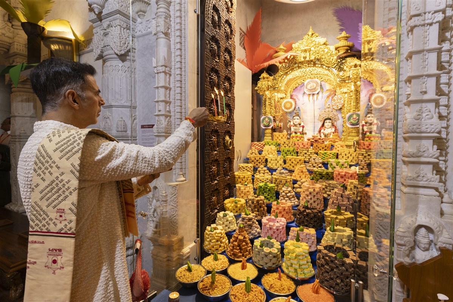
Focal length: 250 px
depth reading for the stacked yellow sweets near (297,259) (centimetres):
123.9
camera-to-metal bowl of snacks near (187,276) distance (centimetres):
129.4
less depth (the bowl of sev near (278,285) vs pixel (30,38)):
pixel (30,38)
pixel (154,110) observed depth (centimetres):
141.3
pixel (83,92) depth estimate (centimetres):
73.6
